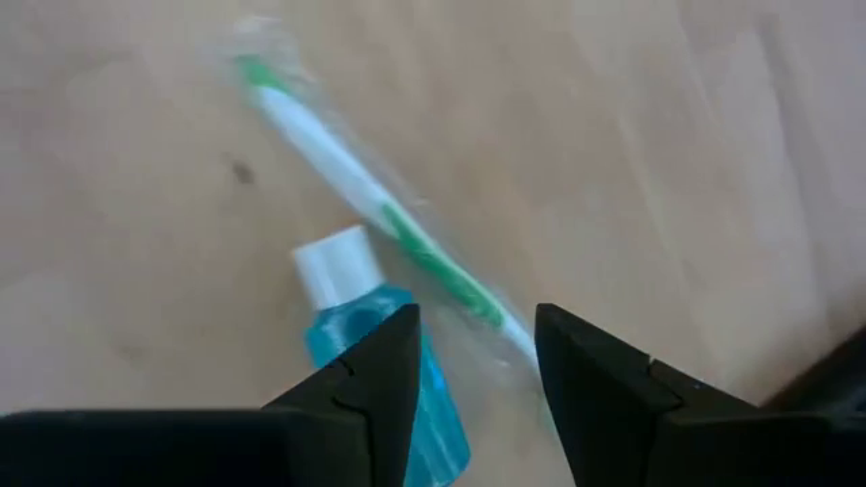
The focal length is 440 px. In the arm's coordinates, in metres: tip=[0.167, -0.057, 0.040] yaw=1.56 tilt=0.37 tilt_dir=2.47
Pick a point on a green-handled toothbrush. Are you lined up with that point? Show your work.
Green-handled toothbrush: at (386, 222)
Going straight down, the gripper lands at: (434, 291)
Error right in the image ≈ -0.017 m
Error up in the image ≈ 0.024 m
Image right, in the arm's axes = (cos(yaw), sin(yaw)) = (cos(1.56), sin(1.56)) = (0.011, 1.000)
Image up, in the arm's axes = (-sin(yaw), cos(yaw)) = (-1.000, 0.011)
Move = error right × image right + error up × image up = -0.017 × (0.011, 1.000) + 0.024 × (-1.000, 0.011) = (-0.024, -0.017) m
New position = tip + move = (0.167, -0.057) + (-0.024, -0.017) = (0.143, -0.074) m
Distance to move = √((-0.024)² + (-0.017)²) = 0.029 m
Lined up (within 0.02 m)? 0.029 ≥ 0.02, so no
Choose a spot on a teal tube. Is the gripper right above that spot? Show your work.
Teal tube: at (436, 424)
Going straight down, the gripper lands at: (434, 291)
Error right in the image ≈ -0.002 m
Error up in the image ≈ -0.044 m
Image right, in the arm's axes = (cos(yaw), sin(yaw)) = (cos(1.56), sin(1.56)) = (0.011, 1.000)
Image up, in the arm's axes = (-sin(yaw), cos(yaw)) = (-1.000, 0.011)
Move = error right × image right + error up × image up = -0.002 × (0.011, 1.000) + (-0.044) × (-1.000, 0.011) = (0.044, -0.002) m
New position = tip + move = (0.167, -0.057) + (0.044, -0.002) = (0.211, -0.059) m
Distance to move = √(0.044² + (-0.002)²) = 0.044 m
Lined up (within 0.02 m)? 0.044 ≥ 0.02, so no
